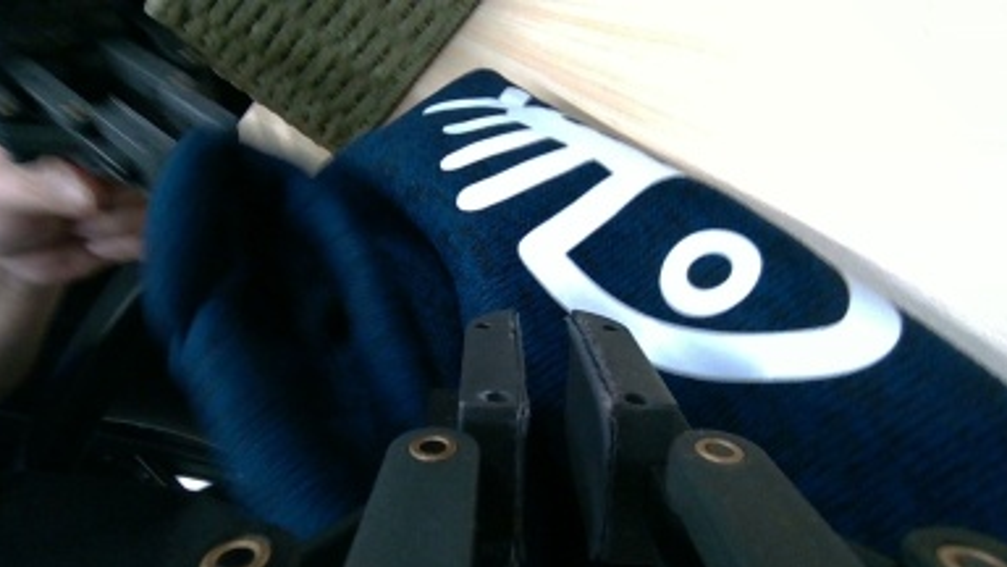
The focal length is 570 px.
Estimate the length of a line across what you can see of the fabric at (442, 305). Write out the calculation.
Real size ~ 18.2 cm
Edges: (145, 297), (910, 318)
Size in pixels = sqrt((910 - 145)**2 + (318 - 297)**2) = 765 px
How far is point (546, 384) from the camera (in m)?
0.13
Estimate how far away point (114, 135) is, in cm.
16.9
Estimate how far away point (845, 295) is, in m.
0.12
